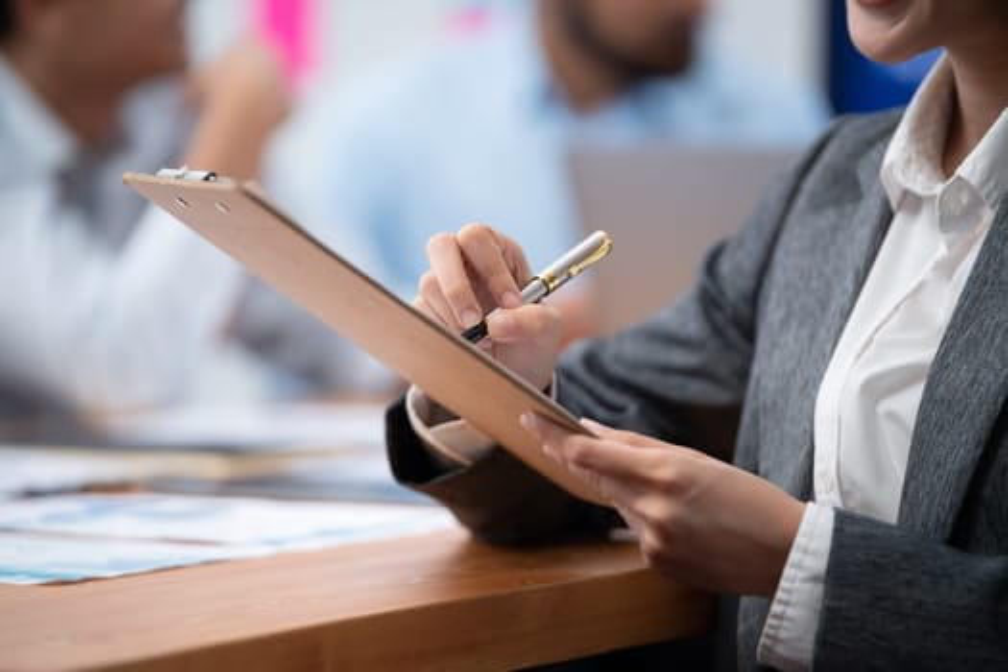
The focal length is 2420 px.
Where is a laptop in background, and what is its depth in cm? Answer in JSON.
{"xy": [663, 216], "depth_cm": 217.6}
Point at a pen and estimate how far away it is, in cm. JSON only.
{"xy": [555, 275], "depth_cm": 143.1}
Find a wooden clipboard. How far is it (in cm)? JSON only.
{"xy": [361, 312], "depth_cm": 125.0}
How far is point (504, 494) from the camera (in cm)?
144.3
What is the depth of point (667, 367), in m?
1.572
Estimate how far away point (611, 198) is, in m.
2.182
